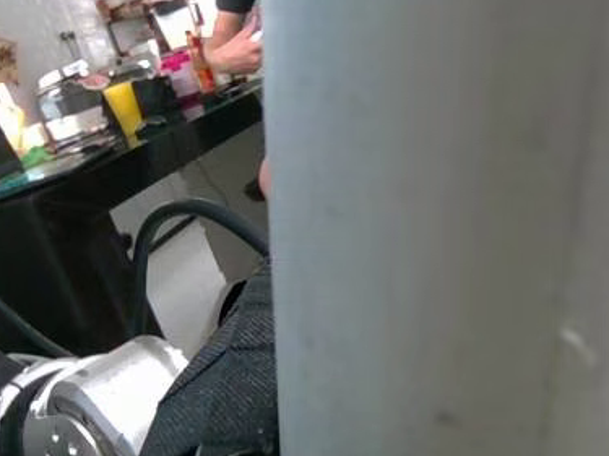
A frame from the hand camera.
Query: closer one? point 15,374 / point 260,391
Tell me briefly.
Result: I'd say point 260,391.
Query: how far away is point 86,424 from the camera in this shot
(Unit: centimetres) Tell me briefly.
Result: Its depth is about 29.9 centimeters.
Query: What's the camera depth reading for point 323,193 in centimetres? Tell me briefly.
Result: The camera is 5.2 centimeters from point 323,193.
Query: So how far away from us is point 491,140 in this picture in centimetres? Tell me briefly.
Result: Roughly 4.5 centimeters.
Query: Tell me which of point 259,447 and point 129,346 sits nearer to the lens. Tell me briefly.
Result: Point 259,447 is closer to the camera.
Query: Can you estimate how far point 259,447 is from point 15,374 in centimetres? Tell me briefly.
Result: The distance is about 31.3 centimeters.
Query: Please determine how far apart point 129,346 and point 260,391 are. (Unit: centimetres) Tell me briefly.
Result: That's roughly 27.9 centimeters.
